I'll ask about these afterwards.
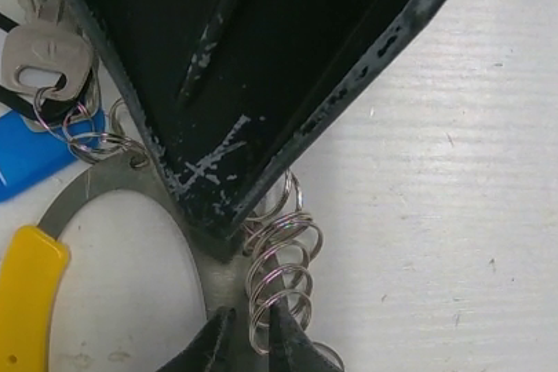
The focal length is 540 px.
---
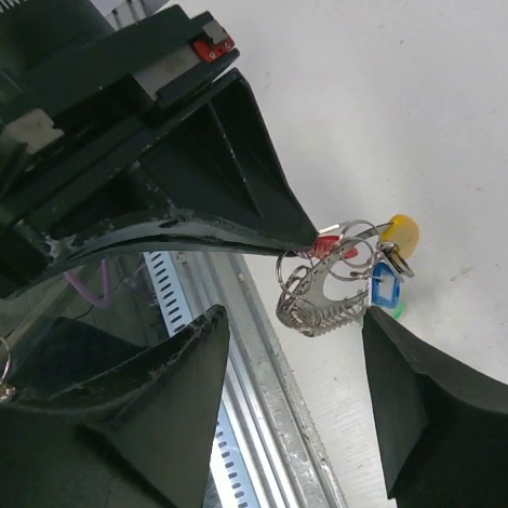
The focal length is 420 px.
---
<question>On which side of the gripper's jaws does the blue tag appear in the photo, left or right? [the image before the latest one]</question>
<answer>Left.</answer>
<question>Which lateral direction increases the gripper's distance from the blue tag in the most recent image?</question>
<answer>Left.</answer>
